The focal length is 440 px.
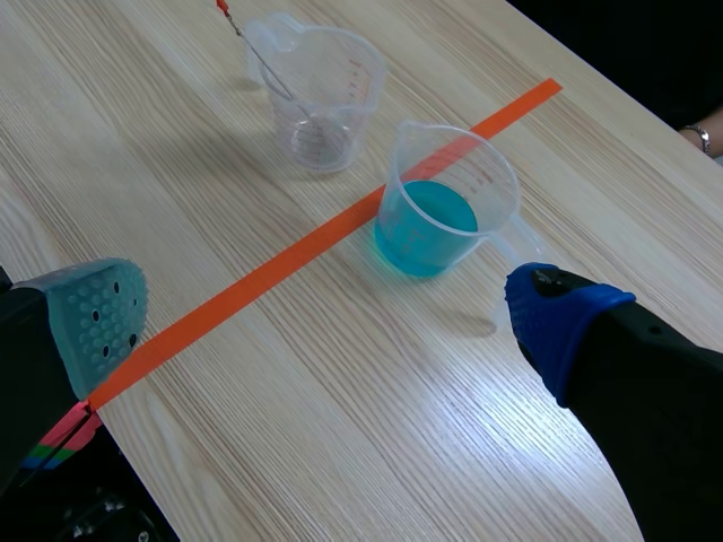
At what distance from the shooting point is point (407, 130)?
310 mm

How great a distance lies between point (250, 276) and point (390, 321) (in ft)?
0.37

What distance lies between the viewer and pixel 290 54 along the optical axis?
0.35 m

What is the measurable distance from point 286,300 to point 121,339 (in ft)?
0.78

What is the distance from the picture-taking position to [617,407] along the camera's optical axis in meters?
0.08

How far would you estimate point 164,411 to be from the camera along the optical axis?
29.2cm

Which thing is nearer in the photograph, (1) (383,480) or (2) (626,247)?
(1) (383,480)

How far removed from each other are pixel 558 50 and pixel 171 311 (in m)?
0.52

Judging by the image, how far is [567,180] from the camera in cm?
44.1

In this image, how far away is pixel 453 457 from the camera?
1.013ft

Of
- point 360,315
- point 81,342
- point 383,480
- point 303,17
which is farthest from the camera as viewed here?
point 303,17

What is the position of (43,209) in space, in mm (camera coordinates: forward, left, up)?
(339, 253, 46)

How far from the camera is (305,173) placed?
1.287 feet

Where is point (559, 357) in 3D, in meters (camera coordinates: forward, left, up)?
(0.093, -0.041, -0.019)

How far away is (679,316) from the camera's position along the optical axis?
1.282 ft

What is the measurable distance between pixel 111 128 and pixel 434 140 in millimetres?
280

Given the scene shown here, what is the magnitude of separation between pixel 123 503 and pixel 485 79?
1.643ft

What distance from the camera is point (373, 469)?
298mm

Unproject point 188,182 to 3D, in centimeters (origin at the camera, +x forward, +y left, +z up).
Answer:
(37.0, 15.1, 7.3)

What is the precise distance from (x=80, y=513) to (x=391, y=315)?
0.24 meters

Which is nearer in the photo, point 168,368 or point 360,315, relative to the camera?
point 168,368

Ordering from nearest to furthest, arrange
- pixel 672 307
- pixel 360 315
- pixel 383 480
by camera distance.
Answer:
pixel 383 480, pixel 360 315, pixel 672 307

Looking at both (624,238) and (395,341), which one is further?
(624,238)
